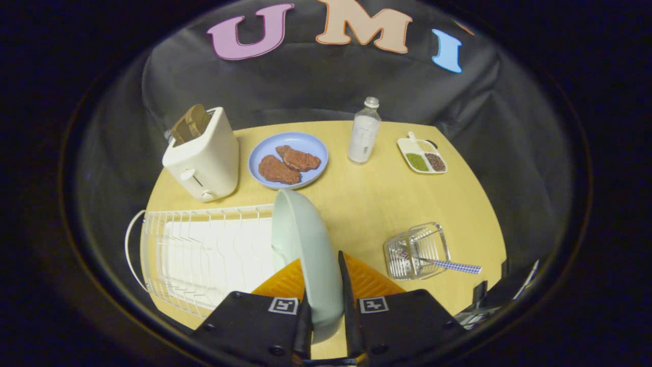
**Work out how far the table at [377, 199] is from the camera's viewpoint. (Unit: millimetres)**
approx. 377 millimetres

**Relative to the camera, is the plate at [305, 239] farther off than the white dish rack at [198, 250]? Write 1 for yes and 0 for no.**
0

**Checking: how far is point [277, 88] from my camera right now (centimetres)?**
approx. 49.7 centimetres

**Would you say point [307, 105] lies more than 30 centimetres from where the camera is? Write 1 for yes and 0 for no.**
1

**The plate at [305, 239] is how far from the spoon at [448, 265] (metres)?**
approx. 0.231 metres

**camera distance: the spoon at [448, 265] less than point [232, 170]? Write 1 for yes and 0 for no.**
1

